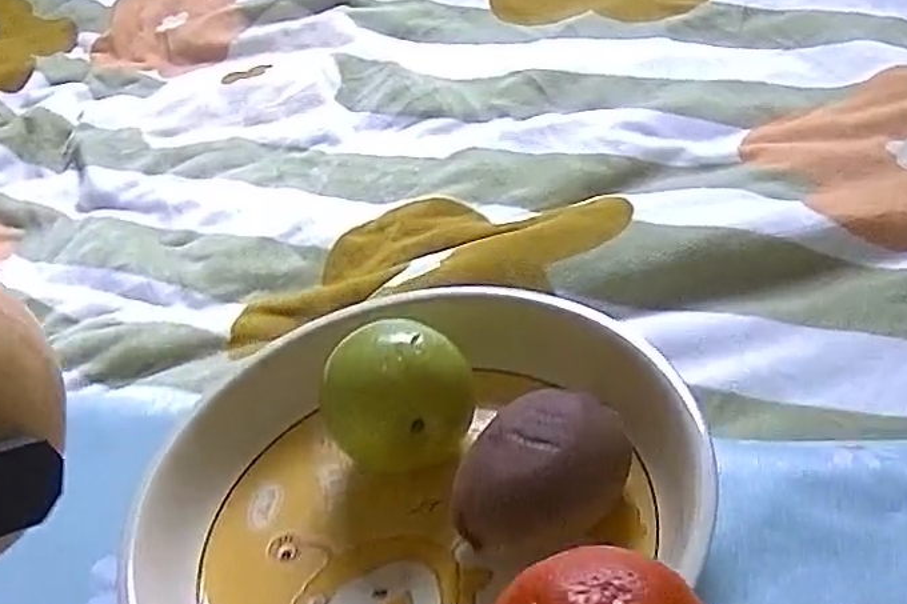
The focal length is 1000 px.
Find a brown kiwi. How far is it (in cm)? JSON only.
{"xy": [542, 464], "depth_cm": 31.0}
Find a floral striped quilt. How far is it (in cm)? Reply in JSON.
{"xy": [579, 111], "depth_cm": 89.1}
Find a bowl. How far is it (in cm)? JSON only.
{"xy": [152, 540], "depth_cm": 32.1}
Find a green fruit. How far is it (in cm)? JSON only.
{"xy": [398, 396], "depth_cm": 33.2}
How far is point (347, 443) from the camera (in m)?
0.339
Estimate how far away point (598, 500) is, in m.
0.315
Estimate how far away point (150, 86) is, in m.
1.090
